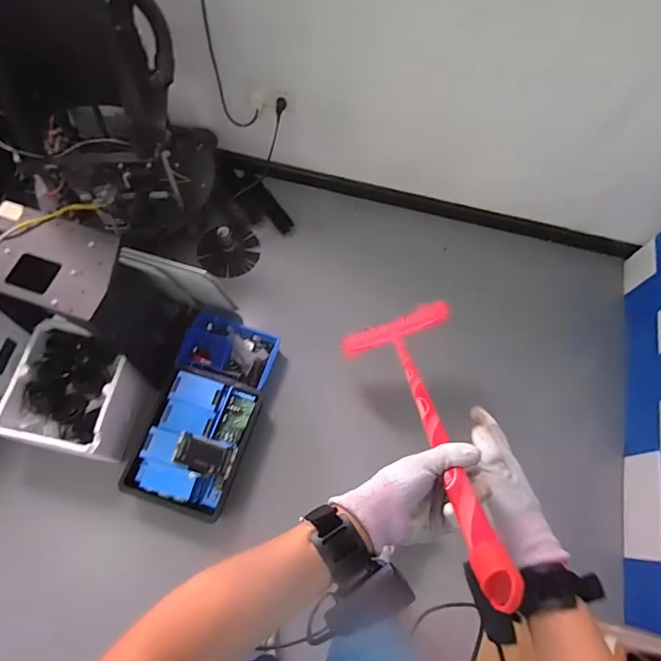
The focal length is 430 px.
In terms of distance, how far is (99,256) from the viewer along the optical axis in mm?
989

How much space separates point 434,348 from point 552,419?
1.873 ft

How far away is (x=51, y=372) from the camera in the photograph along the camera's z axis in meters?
1.215

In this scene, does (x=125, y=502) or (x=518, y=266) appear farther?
(x=518, y=266)

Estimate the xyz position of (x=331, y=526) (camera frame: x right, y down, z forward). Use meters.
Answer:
(0.001, 0.162, 0.339)

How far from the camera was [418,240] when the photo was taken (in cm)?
187.9

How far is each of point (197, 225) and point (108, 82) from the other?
0.483m

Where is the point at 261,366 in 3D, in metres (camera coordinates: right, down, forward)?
(-0.222, 0.118, 1.345)

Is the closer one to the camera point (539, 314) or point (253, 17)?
point (253, 17)

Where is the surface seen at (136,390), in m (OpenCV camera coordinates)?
(-0.582, 0.182, 1.239)

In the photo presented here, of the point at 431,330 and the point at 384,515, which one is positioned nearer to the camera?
the point at 384,515

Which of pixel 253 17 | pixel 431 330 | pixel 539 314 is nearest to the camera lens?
pixel 253 17

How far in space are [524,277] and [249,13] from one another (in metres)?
1.338

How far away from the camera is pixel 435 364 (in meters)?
2.050

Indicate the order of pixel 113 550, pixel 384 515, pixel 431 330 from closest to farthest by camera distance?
pixel 384 515
pixel 113 550
pixel 431 330

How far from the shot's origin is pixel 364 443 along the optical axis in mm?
1283

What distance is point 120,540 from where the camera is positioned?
57.93 inches

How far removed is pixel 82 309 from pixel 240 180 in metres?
0.941

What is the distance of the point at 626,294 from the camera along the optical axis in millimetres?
1554

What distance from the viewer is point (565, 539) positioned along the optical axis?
5.372 ft

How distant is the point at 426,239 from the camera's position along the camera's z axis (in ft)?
6.156

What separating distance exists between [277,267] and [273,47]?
0.679m

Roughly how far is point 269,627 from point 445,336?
1.804 m
